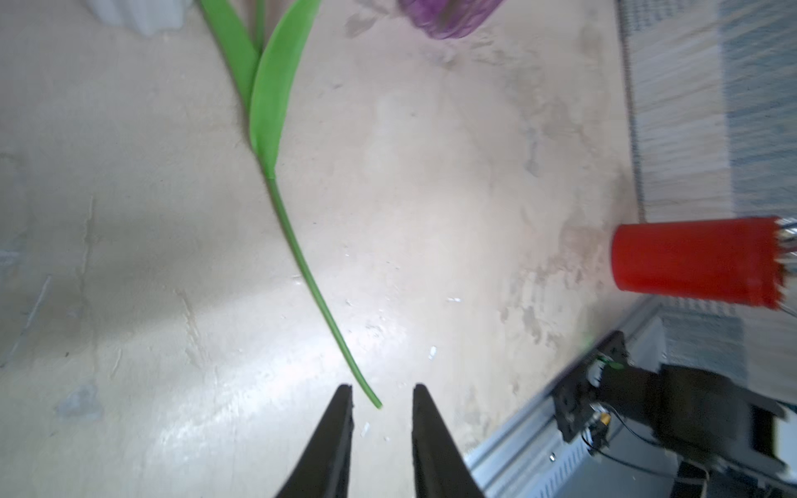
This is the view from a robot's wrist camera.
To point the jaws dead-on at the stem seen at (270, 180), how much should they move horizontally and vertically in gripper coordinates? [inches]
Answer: 2.9 inches to the left; 1.6 inches up.
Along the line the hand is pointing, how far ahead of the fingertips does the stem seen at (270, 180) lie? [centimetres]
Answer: 11.2 centimetres.
